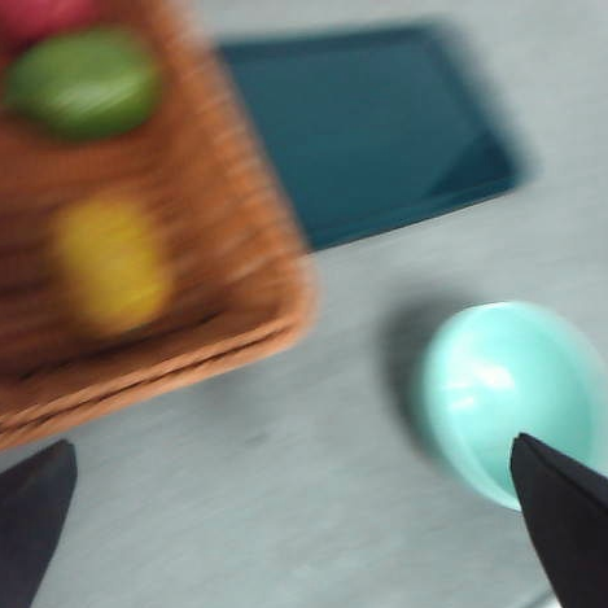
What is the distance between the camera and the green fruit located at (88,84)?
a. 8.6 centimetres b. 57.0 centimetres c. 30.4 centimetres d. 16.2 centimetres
c
